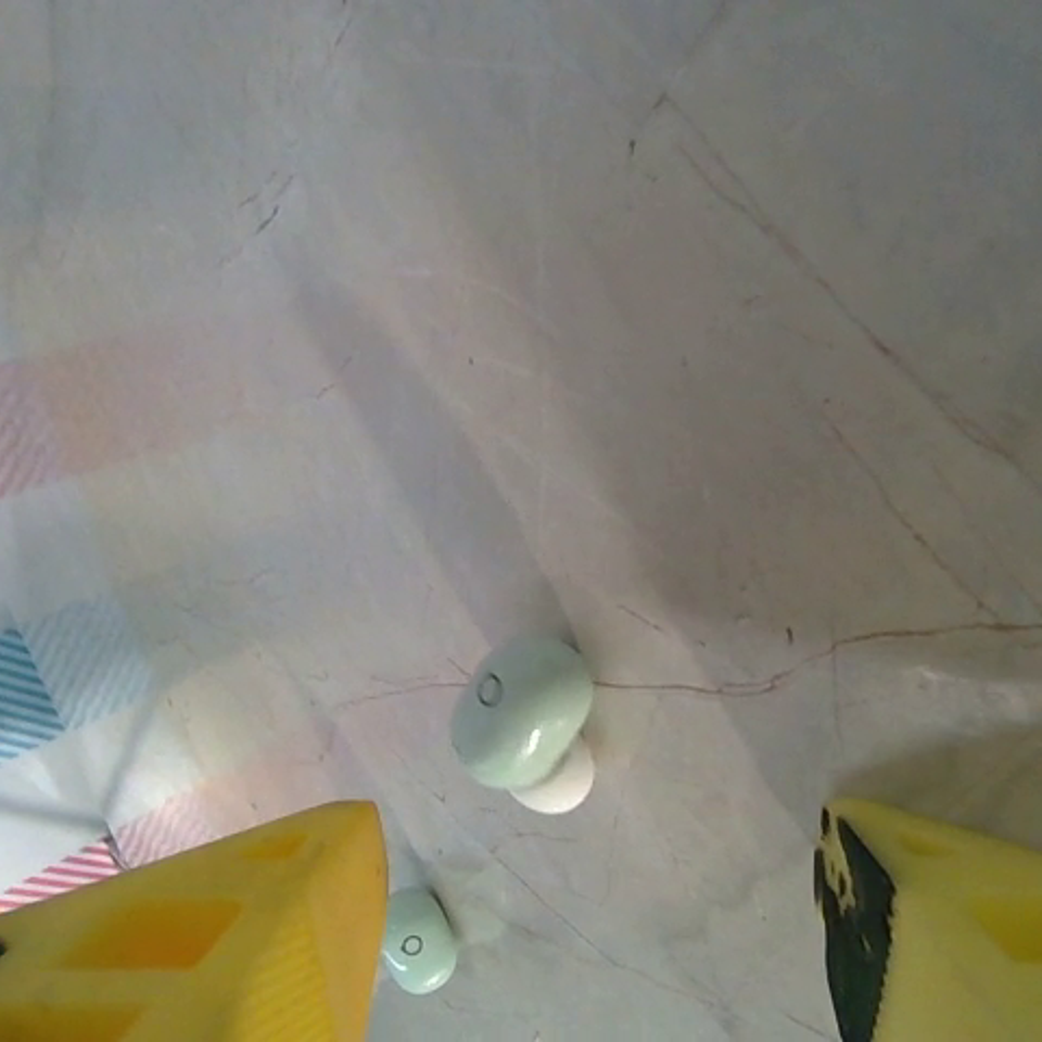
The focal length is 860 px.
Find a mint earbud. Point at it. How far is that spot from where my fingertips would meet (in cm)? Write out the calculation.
Where the fingertips would meet: pixel (598, 845), depth ≈ 9.3 cm
Mint earbud: pixel (524, 719), depth ≈ 11.0 cm
Forward = object depth - fingertip depth = 11.0 - 9.3 = 1.7 cm
Right of the fingertips ≈ -0.9 cm
Down from the fingertips ≈ -1.0 cm
Straight-line distance = √(forward² + right² + down²) = √(1.7² + (-0.9)² + (-1.0)²) = 2.2 cm
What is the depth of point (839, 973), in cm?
8.6
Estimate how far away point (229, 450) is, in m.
0.178
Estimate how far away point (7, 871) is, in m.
0.595
